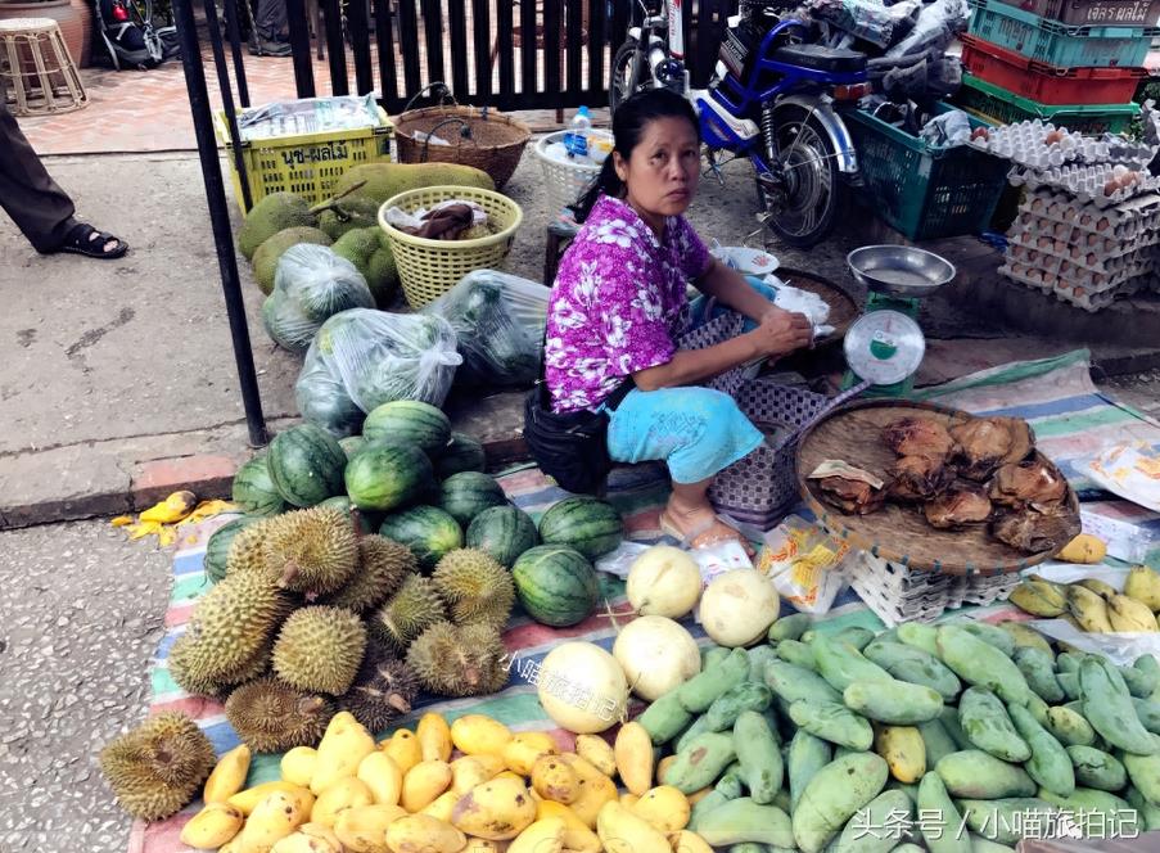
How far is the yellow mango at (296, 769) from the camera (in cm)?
208.2
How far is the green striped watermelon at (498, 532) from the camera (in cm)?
272.7
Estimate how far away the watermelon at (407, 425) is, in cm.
301.4
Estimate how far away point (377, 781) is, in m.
1.98
